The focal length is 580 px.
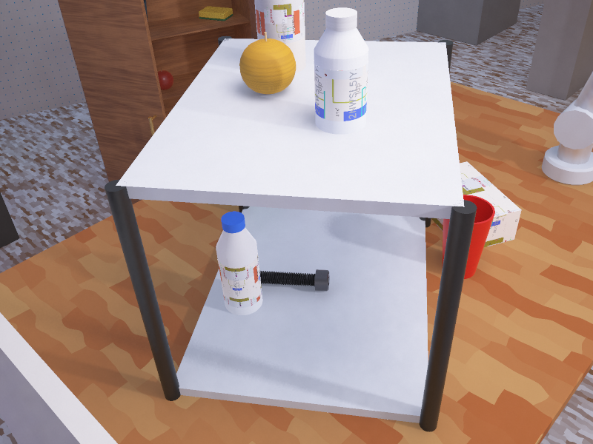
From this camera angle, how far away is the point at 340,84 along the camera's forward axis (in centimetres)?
56.5

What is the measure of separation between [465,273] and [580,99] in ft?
1.29

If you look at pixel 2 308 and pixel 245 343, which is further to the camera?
pixel 2 308

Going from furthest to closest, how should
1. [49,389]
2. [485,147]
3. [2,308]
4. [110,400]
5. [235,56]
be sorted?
[485,147] → [2,308] → [235,56] → [110,400] → [49,389]

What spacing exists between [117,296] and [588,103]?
837 millimetres

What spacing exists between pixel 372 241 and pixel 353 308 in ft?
0.50

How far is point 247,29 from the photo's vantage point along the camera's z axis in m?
2.06

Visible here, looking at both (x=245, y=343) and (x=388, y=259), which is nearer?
(x=245, y=343)

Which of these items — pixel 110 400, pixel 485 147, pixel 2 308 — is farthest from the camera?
pixel 485 147

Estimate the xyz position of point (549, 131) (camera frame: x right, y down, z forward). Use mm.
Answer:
(537, -193, 1223)

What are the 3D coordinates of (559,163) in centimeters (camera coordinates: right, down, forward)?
(48.1, -10.8, 105.7)

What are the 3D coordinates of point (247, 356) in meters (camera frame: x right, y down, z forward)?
(-0.063, 0.176, 0.753)

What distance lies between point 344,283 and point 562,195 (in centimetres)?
46.6

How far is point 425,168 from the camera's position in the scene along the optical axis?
0.54m

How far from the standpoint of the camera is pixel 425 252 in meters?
0.90

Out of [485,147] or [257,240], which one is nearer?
[257,240]

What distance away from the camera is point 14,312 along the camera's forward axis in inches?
33.62

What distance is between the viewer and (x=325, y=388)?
70.8cm

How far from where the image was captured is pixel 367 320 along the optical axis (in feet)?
2.60

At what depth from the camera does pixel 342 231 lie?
0.95 m

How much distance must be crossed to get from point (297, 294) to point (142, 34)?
1.15 m

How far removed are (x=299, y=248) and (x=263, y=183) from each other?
0.40 metres

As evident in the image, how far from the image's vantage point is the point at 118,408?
0.71 metres
